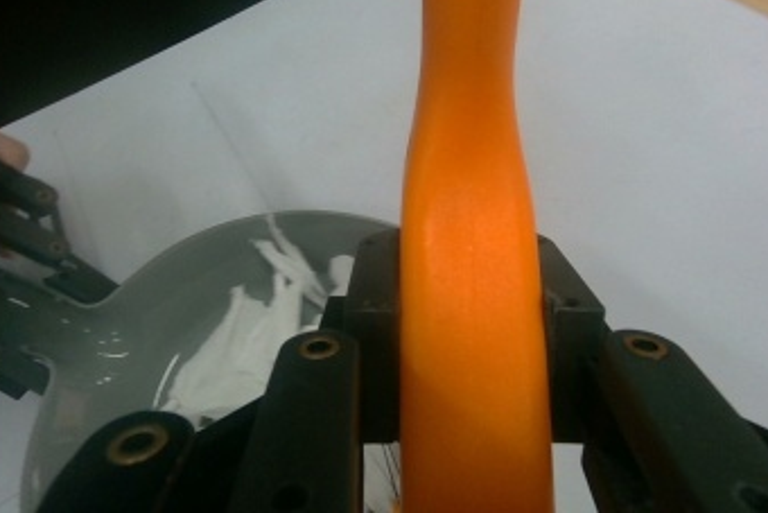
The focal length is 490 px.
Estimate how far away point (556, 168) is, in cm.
24.9
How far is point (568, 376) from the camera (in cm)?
7.8
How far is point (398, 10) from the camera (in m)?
0.331
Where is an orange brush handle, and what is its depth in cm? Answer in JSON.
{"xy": [477, 432], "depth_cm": 7.2}
